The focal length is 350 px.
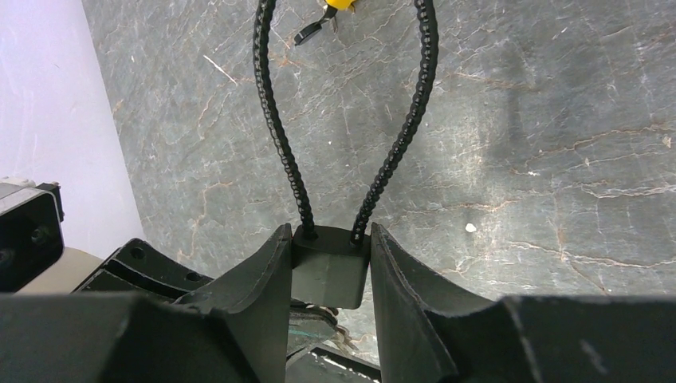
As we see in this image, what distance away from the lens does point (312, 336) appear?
6.83 inches

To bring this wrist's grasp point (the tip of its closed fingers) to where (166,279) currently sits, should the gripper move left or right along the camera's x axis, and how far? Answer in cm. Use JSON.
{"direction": "left", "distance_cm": 8.9}

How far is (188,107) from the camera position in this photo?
0.442 meters

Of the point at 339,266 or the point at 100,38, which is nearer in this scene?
the point at 339,266

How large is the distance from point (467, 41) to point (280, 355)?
20.3 cm

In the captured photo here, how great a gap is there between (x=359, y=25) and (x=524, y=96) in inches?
5.05

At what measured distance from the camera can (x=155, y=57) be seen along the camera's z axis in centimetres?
46.7

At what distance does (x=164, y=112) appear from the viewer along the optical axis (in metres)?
0.488

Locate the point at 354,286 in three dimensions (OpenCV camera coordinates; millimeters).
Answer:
(8, 39, 144)

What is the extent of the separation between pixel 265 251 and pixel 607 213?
0.615ft

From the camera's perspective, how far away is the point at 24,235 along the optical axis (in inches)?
6.16

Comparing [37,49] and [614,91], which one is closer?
[614,91]

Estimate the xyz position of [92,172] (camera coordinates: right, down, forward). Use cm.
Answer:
(-46.9, -3.8, 65.5)

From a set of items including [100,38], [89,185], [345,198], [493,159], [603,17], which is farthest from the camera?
[89,185]

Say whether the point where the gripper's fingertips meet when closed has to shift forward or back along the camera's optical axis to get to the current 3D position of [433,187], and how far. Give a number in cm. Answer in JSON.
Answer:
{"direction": "forward", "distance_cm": 10.0}

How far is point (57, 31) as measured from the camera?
61.6cm

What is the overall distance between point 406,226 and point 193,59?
322 millimetres

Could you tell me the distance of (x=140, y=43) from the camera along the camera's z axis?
19.06 inches

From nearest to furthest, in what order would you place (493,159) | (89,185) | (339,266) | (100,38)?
(339,266), (493,159), (100,38), (89,185)

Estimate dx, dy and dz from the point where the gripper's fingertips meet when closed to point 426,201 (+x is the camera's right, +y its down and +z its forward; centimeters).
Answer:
(6.8, -1.1, 10.6)

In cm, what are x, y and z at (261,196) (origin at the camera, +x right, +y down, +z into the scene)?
(-8.3, 0.4, 38.6)

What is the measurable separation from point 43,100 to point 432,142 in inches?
27.47

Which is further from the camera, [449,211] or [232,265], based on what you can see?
[232,265]

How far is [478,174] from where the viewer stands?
22.6 cm

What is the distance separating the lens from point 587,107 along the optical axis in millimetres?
180

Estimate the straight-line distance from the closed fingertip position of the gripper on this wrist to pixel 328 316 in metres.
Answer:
0.053

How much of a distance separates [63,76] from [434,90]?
2.299 ft
